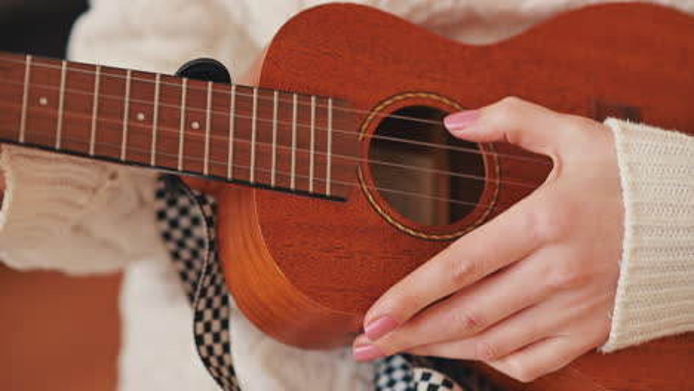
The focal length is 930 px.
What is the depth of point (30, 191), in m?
0.353
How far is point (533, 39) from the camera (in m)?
0.402
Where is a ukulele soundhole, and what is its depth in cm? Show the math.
Location: (426, 169)
Edges: (378, 107), (470, 228)
Size in the image = √((470 - 378)² + (228 - 107)²) = 152 px
Actual size ≈ 6.5 cm
Depth = focal length · actual size / size in the image = 930 · 6.5 / 152 = 39.8 cm
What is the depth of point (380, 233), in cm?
35.7
